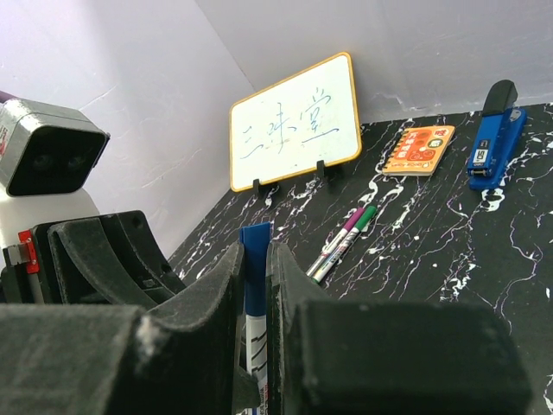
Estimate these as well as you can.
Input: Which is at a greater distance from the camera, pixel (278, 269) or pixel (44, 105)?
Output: Pixel (44, 105) is the farther one.
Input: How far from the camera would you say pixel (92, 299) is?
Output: Maybe 15.8 cm.
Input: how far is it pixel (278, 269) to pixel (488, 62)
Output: That's roughly 53.9 cm.
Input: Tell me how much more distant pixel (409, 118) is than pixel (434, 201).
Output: 17.2 cm more distance.
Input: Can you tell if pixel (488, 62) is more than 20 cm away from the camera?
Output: yes
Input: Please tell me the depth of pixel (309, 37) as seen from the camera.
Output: Around 65.1 cm.
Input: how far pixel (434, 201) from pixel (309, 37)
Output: Roughly 41.0 cm.
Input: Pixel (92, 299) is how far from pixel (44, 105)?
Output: Looks like 9.6 cm.
